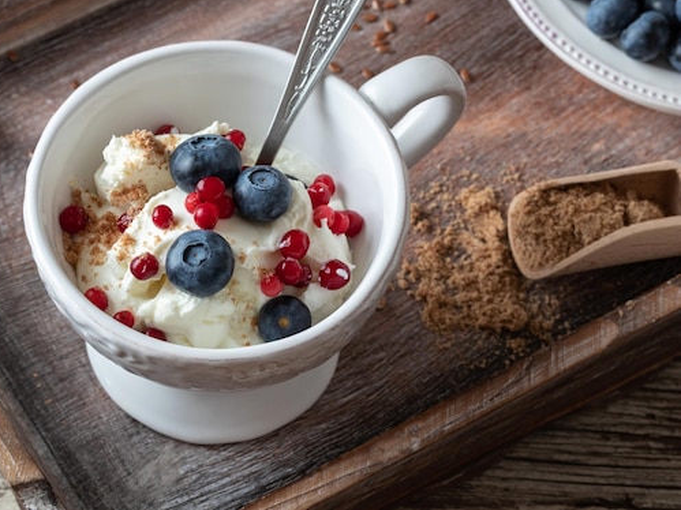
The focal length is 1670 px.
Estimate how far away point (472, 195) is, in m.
0.516
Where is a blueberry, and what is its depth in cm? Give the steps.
Position in the image: (205, 161)
Edge pixels: (171, 167), (240, 154)
Span in pixels = √((240 - 171)² + (167 - 154)²) = 70 px
Real span ≈ 1.8 cm
Depth = focal length · real span / span in pixels = 1670 · 1.8 / 70 = 42.9 cm
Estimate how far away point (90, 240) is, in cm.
44.7
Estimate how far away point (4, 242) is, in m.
0.507
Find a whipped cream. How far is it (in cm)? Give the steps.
Position in the image: (249, 243)
Edge pixels: (77, 202), (350, 289)
Span in pixels = √((350 - 77)² + (289 - 202)²) = 287 px
Real span ≈ 7.5 cm
Depth = focal length · real span / span in pixels = 1670 · 7.5 / 287 = 43.6 cm
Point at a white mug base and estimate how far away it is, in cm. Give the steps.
Position in the image: (212, 404)
Edge pixels: (105, 390), (310, 407)
Span in pixels = √((310 - 105)² + (407 - 390)²) = 206 px
Real span ≈ 5.8 cm
Depth = focal length · real span / span in pixels = 1670 · 5.8 / 206 = 47.0 cm
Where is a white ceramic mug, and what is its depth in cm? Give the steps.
Position in the image: (249, 107)
Edge pixels: (113, 397), (416, 57)
Span in pixels = √((416 - 113)² + (397 - 57)²) = 455 px
Real span ≈ 12.4 cm
Depth = focal length · real span / span in pixels = 1670 · 12.4 / 455 = 45.5 cm
